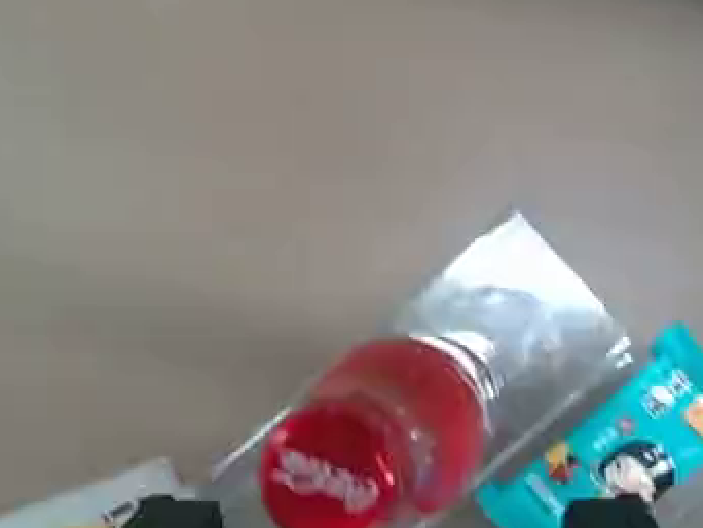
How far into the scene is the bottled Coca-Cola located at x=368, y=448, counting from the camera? ~5.9 in
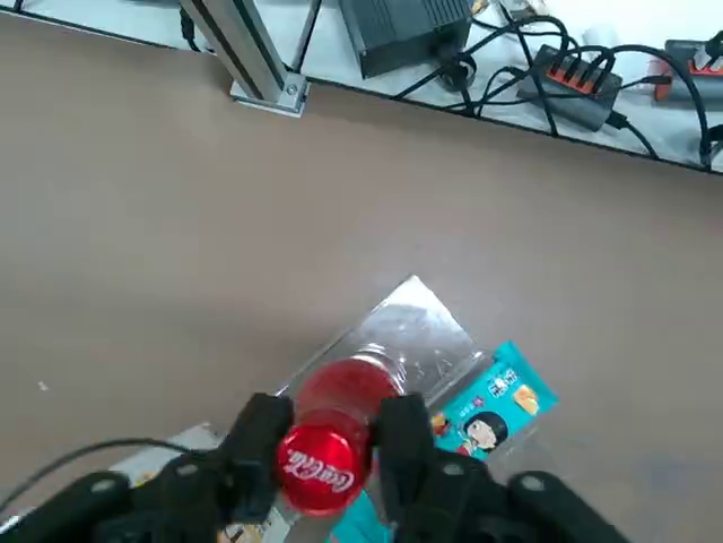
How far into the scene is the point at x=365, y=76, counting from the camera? ~19.2 in
